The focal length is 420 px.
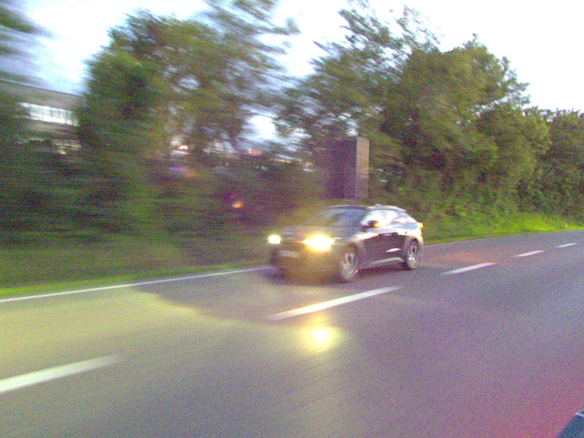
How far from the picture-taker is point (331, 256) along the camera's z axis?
873 centimetres

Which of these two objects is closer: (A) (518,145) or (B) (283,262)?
(B) (283,262)

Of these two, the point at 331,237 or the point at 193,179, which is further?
the point at 193,179

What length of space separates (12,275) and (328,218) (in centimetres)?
770

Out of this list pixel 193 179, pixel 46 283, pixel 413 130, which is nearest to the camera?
pixel 46 283

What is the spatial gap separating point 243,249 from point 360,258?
5.84m

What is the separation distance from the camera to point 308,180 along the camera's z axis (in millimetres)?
20740

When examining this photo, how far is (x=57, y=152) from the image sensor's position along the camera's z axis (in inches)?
489

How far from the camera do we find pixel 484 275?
10.1 metres

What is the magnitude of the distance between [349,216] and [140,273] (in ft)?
18.0

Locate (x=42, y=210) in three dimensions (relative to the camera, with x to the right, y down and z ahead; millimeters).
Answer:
(-7079, -226, 11318)

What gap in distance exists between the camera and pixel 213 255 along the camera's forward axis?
13.2 meters

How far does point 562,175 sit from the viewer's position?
48.6 metres

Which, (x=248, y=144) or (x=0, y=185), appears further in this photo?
(x=248, y=144)

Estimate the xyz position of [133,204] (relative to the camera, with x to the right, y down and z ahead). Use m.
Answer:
(-4.89, -0.44, 12.60)

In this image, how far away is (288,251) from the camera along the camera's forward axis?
915cm

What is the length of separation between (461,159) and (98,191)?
24.9 m

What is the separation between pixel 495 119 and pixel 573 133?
19651 millimetres

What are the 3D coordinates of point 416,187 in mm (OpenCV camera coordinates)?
(7819, -1925, 27611)

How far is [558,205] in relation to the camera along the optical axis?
47238mm

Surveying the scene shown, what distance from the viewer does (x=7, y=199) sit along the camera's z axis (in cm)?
1067

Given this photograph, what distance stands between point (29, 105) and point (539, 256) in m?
17.2

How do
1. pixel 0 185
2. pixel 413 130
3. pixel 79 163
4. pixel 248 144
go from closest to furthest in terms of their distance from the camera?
1. pixel 0 185
2. pixel 79 163
3. pixel 248 144
4. pixel 413 130
